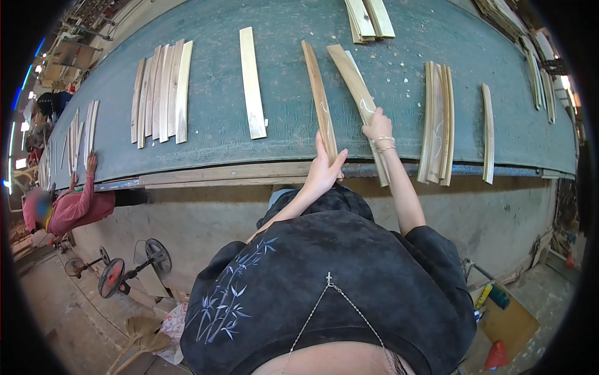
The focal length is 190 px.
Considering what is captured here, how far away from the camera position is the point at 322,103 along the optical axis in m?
0.42

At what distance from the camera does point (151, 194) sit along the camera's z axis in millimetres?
1368

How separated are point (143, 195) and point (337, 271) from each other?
72.74 inches

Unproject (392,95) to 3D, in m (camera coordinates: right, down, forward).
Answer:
(0.283, -0.284, 0.480)

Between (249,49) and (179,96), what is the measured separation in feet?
0.94

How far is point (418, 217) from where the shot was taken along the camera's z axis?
1.067 feet

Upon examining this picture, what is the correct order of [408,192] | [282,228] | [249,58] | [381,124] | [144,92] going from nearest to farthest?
[282,228] → [408,192] → [381,124] → [249,58] → [144,92]

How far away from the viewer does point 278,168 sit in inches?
20.58

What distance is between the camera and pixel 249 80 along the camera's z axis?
1.598ft

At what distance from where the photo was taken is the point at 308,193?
351 mm

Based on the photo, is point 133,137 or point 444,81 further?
point 133,137

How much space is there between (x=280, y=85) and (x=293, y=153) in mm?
216

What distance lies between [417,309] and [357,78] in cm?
51.4

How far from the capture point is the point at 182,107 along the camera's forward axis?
519 mm

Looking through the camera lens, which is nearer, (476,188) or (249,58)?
(249,58)

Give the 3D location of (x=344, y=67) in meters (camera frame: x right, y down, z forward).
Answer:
(0.122, -0.329, 0.434)

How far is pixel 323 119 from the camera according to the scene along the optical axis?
0.40 meters

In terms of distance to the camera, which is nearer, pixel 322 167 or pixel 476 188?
pixel 322 167

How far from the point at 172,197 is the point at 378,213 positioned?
1658mm

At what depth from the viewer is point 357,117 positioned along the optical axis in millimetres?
500

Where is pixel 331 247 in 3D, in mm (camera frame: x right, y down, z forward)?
(34, 64, 200)

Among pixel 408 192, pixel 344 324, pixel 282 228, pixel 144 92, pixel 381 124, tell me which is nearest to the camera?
pixel 344 324

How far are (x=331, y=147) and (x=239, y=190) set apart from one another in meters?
1.07
